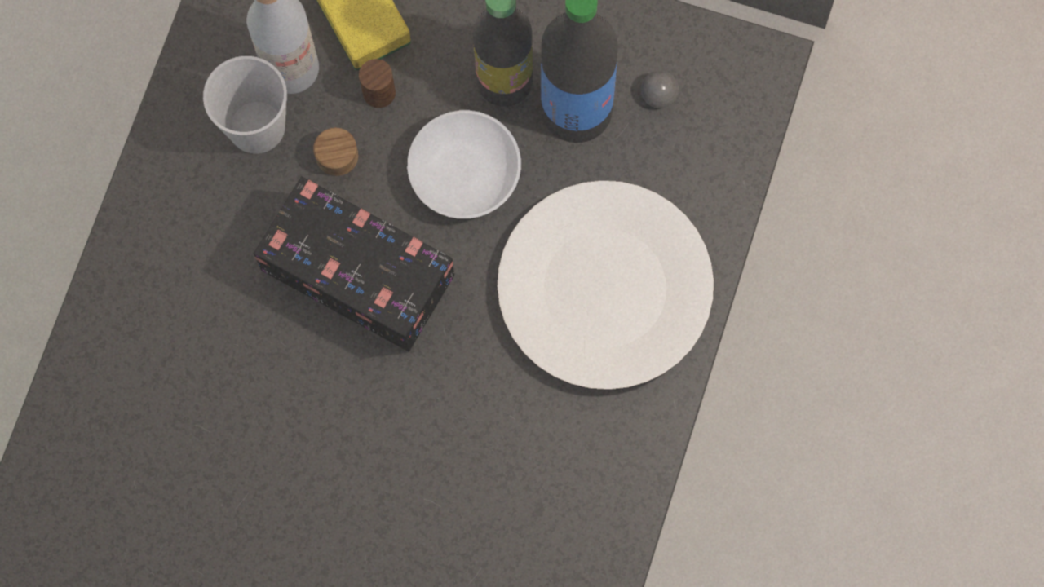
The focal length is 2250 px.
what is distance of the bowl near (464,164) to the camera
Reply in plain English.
The bowl near (464,164) lies at roughly 2.38 meters from the camera.
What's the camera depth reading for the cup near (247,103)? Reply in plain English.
From the lens, the cup near (247,103) is about 2.40 meters away.
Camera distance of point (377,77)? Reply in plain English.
Point (377,77) lies at roughly 2.35 meters from the camera.
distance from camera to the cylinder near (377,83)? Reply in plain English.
The photo places the cylinder near (377,83) at a depth of 2.35 meters.
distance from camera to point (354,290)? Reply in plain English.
Along the camera's viewing axis, point (354,290) is 2.28 meters out.
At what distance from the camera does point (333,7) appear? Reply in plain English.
Point (333,7) has a depth from the camera of 2.39 meters.
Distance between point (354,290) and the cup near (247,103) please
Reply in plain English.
Point (354,290) and the cup near (247,103) sit about 0.26 meters from each other.
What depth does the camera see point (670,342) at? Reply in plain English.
Point (670,342) has a depth from the camera of 2.32 meters.
